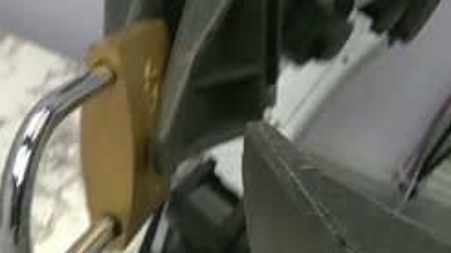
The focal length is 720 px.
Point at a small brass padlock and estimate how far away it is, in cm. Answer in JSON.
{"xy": [127, 191], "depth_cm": 22.1}
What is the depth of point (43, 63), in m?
0.95
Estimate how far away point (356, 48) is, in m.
0.64
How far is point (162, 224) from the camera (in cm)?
78.6
